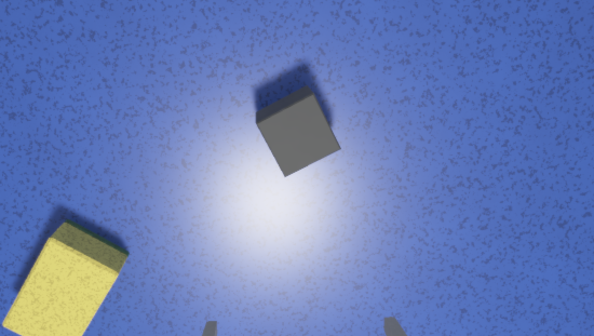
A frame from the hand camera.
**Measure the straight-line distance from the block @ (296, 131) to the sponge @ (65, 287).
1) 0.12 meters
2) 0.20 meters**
2

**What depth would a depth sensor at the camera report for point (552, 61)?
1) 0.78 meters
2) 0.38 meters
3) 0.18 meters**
2

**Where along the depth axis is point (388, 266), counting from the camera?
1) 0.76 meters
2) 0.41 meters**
2

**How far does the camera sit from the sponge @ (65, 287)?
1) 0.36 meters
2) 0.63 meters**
1

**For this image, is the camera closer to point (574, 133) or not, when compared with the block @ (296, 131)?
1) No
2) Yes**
1

